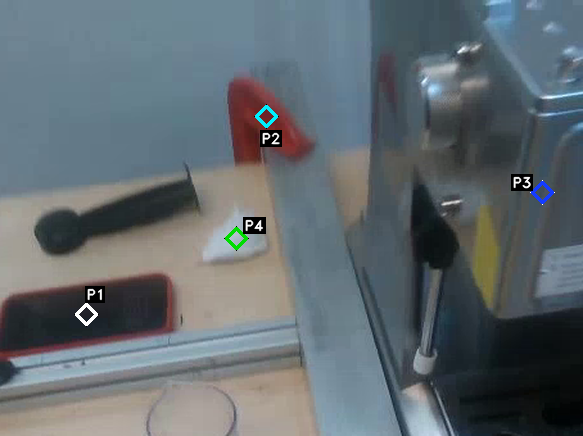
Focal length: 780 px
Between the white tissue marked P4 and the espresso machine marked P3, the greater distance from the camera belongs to the white tissue.
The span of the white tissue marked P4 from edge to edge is 0.054 m.
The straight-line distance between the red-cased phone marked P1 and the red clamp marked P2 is 0.259 m.
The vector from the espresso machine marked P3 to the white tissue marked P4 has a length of 0.431 m.
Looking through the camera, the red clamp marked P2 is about 0.741 m away.
